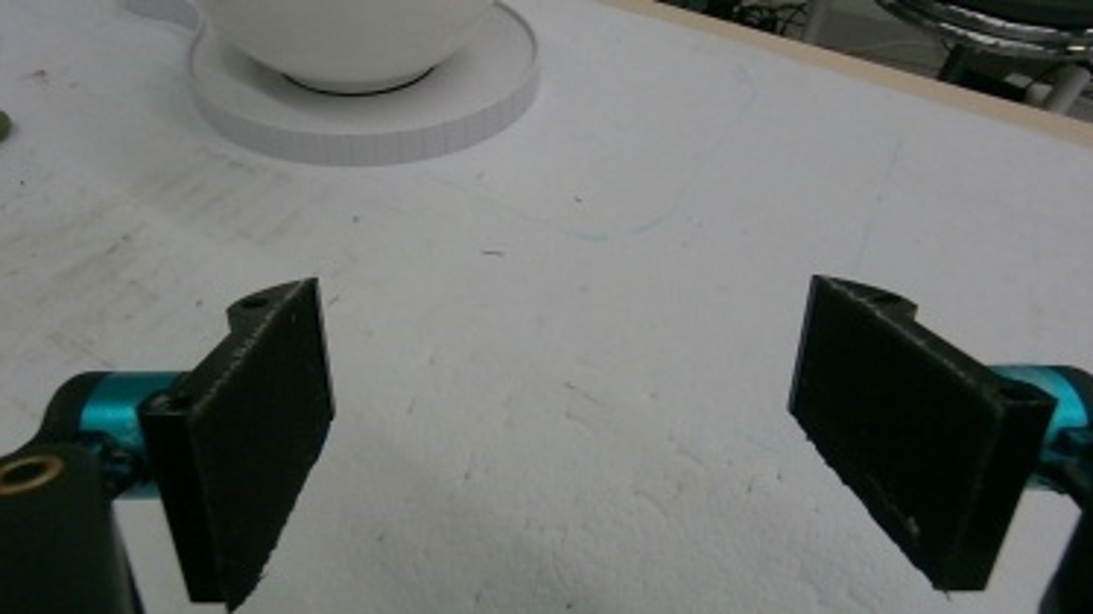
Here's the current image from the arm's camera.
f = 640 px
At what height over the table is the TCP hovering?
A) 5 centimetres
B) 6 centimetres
B
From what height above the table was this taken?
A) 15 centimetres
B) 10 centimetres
A
